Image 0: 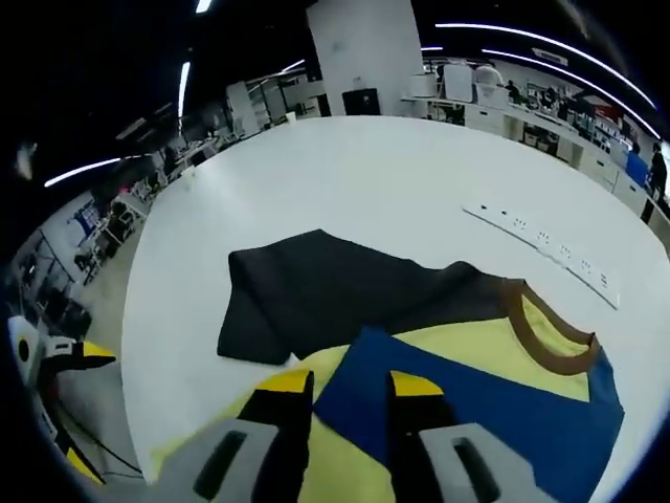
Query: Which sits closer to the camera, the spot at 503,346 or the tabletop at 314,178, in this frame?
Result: the spot at 503,346
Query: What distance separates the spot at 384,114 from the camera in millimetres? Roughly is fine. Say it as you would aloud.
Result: two thousand four millimetres
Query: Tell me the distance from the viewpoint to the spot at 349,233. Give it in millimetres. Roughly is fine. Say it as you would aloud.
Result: two hundred ninety-one millimetres
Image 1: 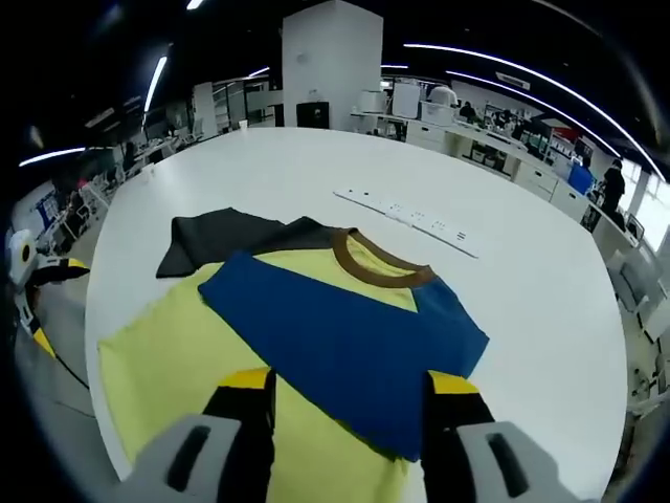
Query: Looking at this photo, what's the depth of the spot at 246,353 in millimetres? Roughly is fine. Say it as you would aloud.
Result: one hundred eighty-nine millimetres
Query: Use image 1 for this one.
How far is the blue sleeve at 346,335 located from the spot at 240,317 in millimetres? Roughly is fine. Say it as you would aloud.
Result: one hundred thirteen millimetres
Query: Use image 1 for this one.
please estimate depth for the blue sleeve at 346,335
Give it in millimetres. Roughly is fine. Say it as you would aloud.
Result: two hundred five millimetres
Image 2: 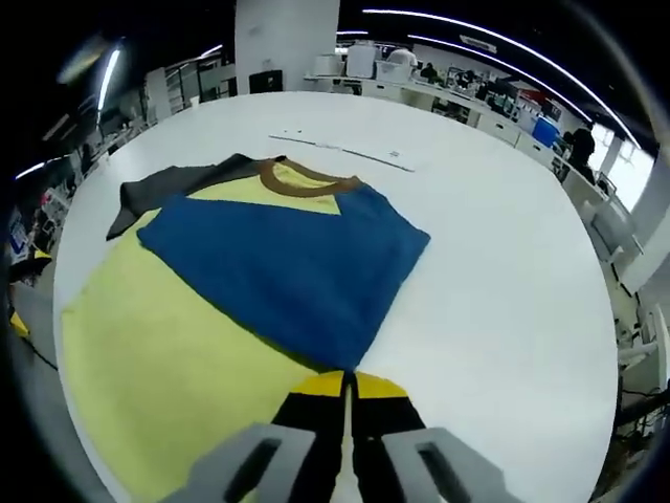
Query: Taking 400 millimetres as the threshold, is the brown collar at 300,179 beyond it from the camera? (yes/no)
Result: no
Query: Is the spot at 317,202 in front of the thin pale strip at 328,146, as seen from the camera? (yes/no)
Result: yes
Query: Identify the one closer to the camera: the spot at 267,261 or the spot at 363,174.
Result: the spot at 267,261
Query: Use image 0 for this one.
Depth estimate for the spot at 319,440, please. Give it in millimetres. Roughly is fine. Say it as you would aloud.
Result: one hundred twenty-nine millimetres
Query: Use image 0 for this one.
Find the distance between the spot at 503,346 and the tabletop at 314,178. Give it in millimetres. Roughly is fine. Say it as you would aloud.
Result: four hundred thirty-eight millimetres
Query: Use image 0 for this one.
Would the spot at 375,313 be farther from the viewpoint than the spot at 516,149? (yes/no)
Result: no
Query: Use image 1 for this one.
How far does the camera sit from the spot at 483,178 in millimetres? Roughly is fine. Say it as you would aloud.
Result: five hundred eighty-one millimetres
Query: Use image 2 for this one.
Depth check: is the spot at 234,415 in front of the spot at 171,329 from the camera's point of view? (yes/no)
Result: yes
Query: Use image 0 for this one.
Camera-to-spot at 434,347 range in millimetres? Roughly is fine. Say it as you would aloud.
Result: one hundred sixty-two millimetres
